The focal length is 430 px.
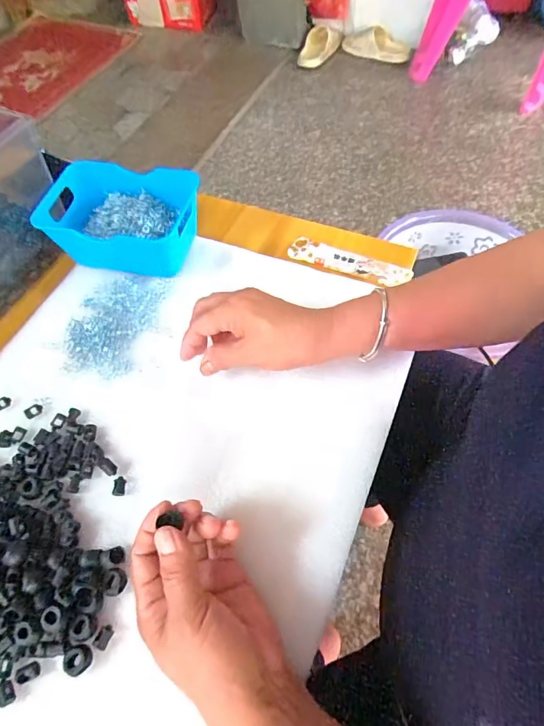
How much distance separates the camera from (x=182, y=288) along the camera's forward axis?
1.478 ft

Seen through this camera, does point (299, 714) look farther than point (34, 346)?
No

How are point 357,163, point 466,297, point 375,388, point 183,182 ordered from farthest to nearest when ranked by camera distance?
point 357,163 → point 183,182 → point 375,388 → point 466,297

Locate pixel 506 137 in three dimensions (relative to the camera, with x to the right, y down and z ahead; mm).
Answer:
(734, -706, 1337)

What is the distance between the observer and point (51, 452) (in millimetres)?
365

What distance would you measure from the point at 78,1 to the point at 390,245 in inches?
76.71

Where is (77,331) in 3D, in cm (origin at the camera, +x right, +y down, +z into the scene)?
(-19.0, -3.1, 41.7)

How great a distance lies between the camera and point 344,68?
149.4cm

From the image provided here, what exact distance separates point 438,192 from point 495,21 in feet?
2.394

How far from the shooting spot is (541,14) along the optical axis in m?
1.517

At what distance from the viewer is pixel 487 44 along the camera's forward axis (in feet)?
4.871

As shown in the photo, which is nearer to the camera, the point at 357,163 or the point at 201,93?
the point at 357,163

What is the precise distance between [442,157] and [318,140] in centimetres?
37.3

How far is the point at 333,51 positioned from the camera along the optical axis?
4.875 ft

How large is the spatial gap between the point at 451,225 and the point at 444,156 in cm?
65.0

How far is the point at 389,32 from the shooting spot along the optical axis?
1.573m

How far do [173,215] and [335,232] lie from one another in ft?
0.608

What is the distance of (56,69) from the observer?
1.537m

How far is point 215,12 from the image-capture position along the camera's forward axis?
64.54 inches

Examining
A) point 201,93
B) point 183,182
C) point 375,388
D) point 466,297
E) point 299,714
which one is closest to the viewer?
point 299,714

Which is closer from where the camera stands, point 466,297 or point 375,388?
point 466,297

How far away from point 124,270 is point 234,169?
2.796ft

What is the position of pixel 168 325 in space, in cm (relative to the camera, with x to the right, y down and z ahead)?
(-10.3, -3.7, 42.7)
